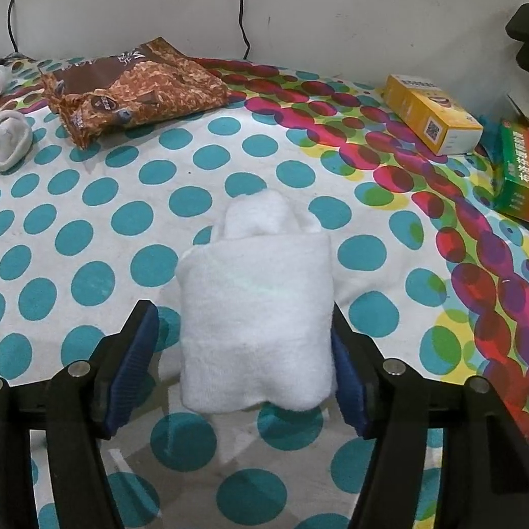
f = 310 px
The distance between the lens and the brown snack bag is twenty-one centimetres.
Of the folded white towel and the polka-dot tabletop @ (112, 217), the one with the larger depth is the polka-dot tabletop.
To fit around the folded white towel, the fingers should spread five centimetres.
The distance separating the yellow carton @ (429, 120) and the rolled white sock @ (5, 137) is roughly thirty-three centimetres.
